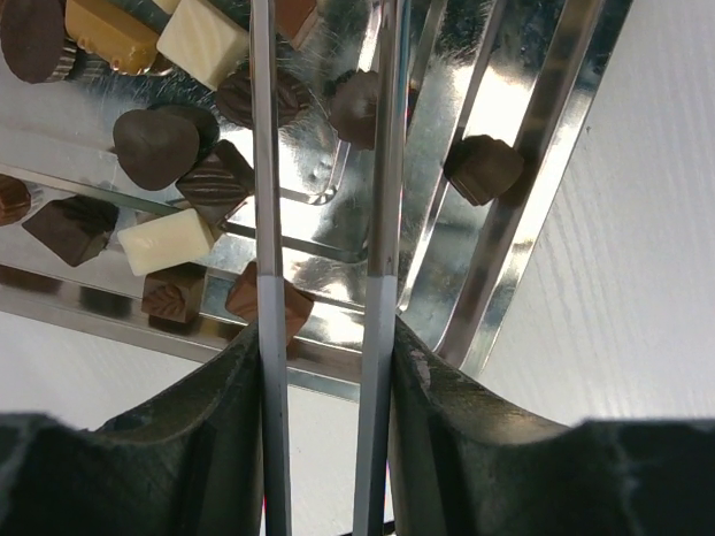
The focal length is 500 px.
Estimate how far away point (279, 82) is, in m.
0.187
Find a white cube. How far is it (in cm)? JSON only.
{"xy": [202, 41], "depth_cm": 18.1}
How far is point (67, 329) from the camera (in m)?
0.246
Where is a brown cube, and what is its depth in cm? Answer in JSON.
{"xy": [175, 283], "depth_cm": 21.7}
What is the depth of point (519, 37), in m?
0.189
